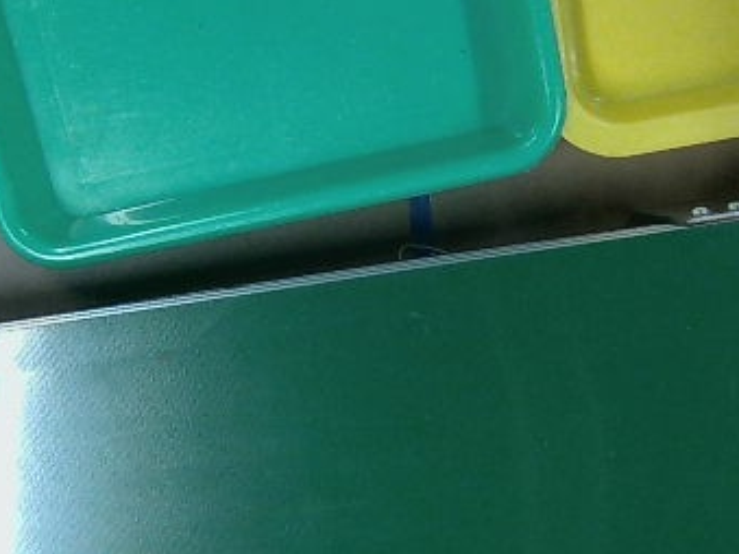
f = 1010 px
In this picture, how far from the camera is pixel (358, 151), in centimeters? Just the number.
46.0
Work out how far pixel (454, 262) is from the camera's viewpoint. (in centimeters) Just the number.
40.3
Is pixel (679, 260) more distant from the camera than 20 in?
no
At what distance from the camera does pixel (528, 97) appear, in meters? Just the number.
0.438
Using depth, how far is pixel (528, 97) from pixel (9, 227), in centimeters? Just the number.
23.0
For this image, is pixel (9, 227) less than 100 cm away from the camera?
yes
